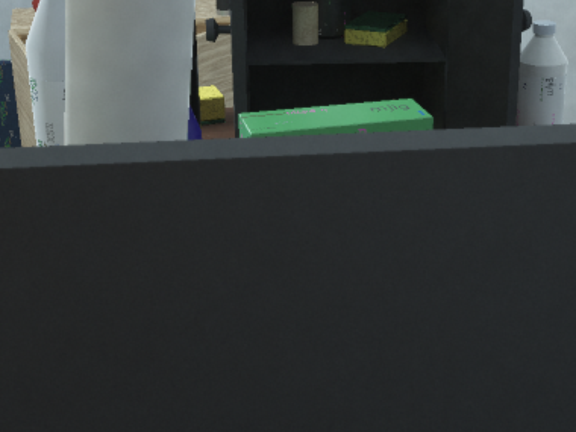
I need the depth offset of point (211, 76) relative to point (300, 40), please. about 1.43m
The bottle at (541, 78) or point (381, 343): which one is farther away from the camera? the bottle at (541, 78)
Depth estimate for point (47, 102), please. about 1.17m
